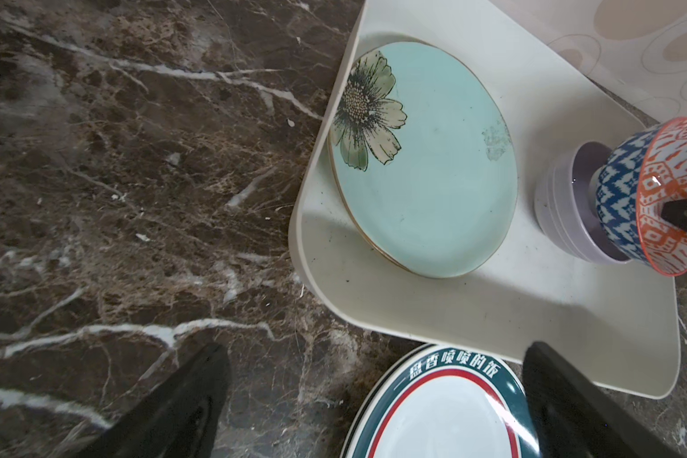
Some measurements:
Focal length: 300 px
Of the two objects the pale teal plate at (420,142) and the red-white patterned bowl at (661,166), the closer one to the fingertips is the pale teal plate.
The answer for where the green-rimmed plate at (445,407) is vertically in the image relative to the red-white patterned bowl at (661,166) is down.
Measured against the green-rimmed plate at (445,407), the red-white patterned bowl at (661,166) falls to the right in the image.
